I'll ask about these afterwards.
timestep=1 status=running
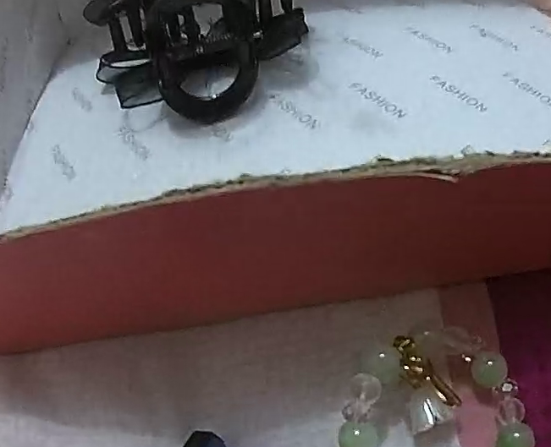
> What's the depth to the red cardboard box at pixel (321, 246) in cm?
approximately 9.7 cm
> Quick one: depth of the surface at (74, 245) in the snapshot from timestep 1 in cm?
approximately 9.0 cm
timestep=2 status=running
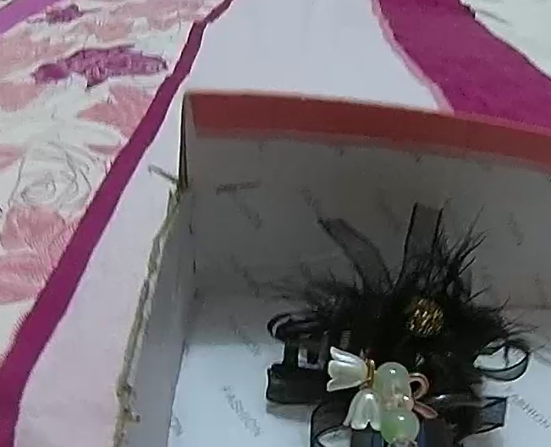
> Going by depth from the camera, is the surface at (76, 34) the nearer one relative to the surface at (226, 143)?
no
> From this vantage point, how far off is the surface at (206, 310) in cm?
approximately 20.4 cm
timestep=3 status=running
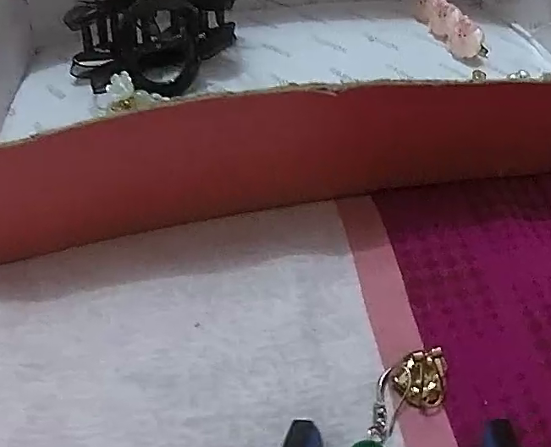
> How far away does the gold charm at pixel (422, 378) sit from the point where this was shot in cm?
approximately 12.1 cm
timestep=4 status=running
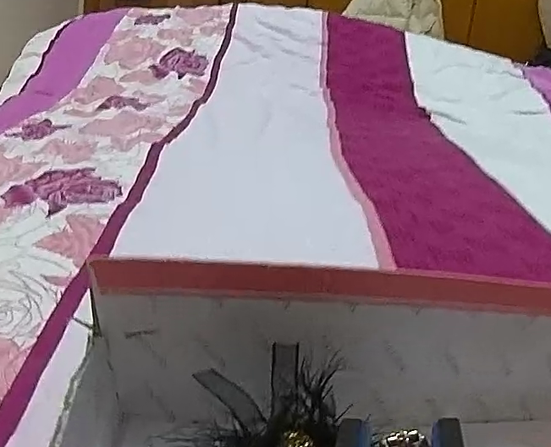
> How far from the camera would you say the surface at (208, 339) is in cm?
approximately 20.7 cm
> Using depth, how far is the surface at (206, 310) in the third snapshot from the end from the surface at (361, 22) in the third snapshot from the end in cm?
approximately 50.9 cm
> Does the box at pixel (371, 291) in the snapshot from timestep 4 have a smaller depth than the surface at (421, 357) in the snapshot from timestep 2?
no
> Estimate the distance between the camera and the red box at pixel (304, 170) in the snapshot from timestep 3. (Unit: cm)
approximately 15.6 cm
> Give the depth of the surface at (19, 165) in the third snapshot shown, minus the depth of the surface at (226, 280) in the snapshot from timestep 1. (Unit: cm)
2.8 cm
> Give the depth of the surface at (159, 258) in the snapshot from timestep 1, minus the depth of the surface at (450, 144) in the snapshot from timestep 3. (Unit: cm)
-6.1 cm
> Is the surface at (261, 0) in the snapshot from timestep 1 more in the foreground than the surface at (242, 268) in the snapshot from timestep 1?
no
